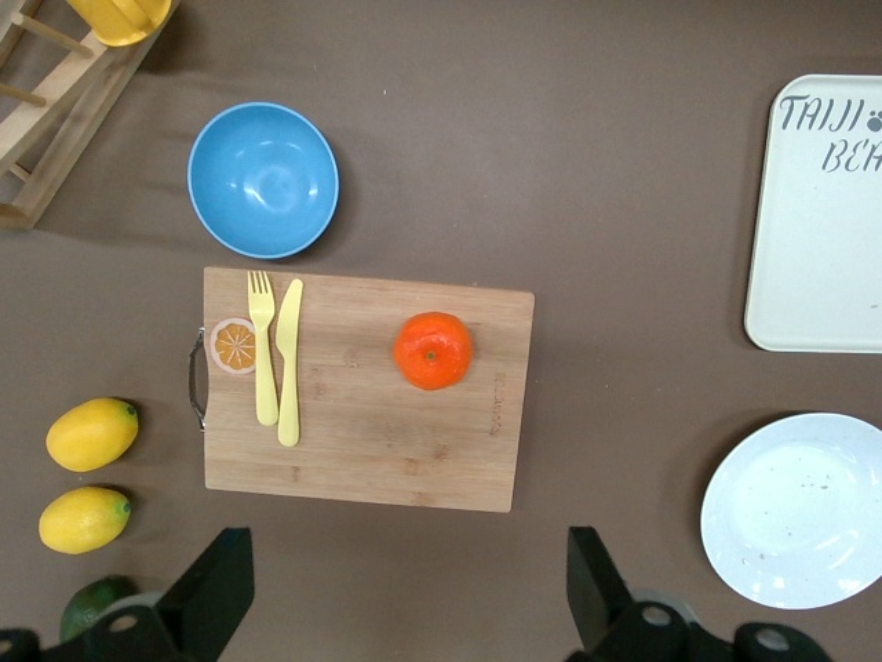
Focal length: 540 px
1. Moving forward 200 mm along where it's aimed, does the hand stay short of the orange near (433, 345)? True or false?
True.
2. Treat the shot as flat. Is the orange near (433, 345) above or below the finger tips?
Above.
